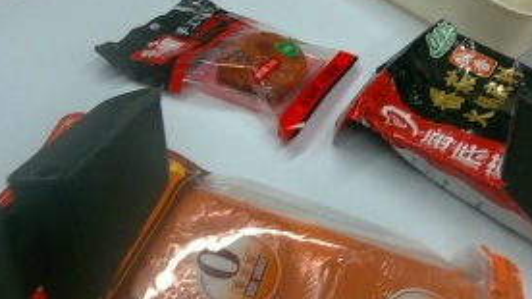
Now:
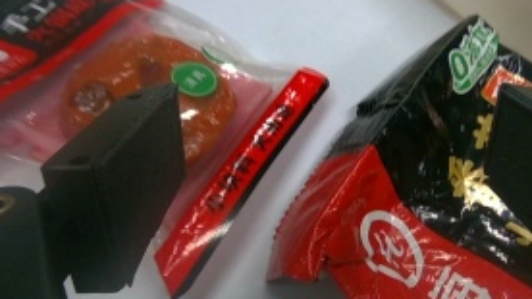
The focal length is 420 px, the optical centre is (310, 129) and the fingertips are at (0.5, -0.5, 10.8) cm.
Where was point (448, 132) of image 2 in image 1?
[429, 76]
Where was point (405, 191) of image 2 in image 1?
[406, 100]
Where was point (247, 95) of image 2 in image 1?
[311, 64]
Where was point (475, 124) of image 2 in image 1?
[445, 74]
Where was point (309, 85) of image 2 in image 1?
[347, 57]
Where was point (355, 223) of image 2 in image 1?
[379, 109]
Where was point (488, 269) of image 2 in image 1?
[454, 130]
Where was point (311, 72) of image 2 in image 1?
[347, 52]
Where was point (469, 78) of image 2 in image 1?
[440, 49]
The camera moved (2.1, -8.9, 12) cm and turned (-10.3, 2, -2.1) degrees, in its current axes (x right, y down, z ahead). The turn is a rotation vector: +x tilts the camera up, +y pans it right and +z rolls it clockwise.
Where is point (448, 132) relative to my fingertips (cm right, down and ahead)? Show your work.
Same point in image 1: (429, 76)
Lens distortion: small
Corrected for the turn = (429, 76) rotated by (10.3, -2, 2.1) degrees = (421, 2)
Parallax in y = 2 - 132 = -130 px
Pixels from centre = 2 - 129 = -127 px
Depth = (focal length * move down - pixels from centre * move ahead) / parallax = (420 * (-8.9) - (-127) * 12) / (-130) = (-3738 - (-1524)) / (-130) = -2214 / (-130) = 17.0 cm
Right of the camera = (x - centre x) * depth / focal length = (448 - 310) * 17.0 / 420 = 5.6 cm
Down from the camera = (y - centre y) * depth / focal length = (132 - 129) * 17.0 / 420 = 0.1 cm
From the fingertips = (right, down, depth) - fingertips = (5.6, 0.1, 17.0) - (0.5, -0.5, 10.8) = (5.1, 0.6, 6.2) cm
Between the fingers? no
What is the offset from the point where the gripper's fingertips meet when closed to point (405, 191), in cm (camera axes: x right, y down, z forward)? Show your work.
Same point in image 1: (406, 100)
Lens distortion: small
Corrected for the turn = (406, 100) rotated by (10.3, -2, 2.1) degrees = (396, 26)
Parallax in y = 26 - 191 = -165 px
Pixels from centre = 26 - 129 = -103 px
Depth = (focal length * move down - pixels from centre * move ahead) / parallax = (420 * (-8.9) - (-103) * 12) / (-165) = (-3738 - (-1236)) / (-165) = -2502 / (-165) = 15.2 cm
Right of the camera = (x - centre x) * depth / focal length = (405 - 310) * 15.2 / 420 = 3.4 cm
Down from the camera = (y - centre y) * depth / focal length = (191 - 129) * 15.2 / 420 = 2.2 cm
From the fingertips = (right, down, depth) - fingertips = (3.4, 2.2, 15.2) - (0.5, -0.5, 10.8) = (2.9, 2.7, 4.4) cm
Between the fingers? no
